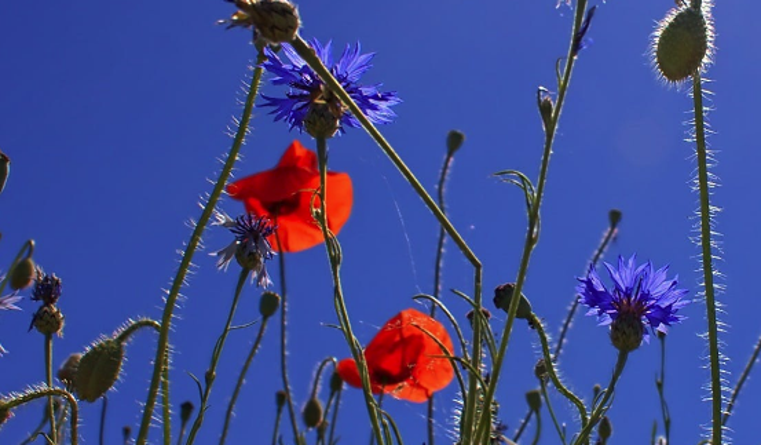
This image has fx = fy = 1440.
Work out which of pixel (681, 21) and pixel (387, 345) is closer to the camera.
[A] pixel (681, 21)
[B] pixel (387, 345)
[A] pixel (681, 21)
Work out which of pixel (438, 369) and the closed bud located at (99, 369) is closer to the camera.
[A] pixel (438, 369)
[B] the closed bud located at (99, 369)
[B] the closed bud located at (99, 369)
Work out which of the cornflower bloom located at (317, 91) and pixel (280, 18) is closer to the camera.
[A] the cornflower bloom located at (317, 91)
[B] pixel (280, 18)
[B] pixel (280, 18)
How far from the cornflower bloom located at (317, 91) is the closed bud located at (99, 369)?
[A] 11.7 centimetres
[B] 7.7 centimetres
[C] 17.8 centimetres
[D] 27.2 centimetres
[A] 11.7 centimetres
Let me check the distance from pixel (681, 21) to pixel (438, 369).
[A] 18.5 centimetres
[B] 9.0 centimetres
[A] 18.5 centimetres
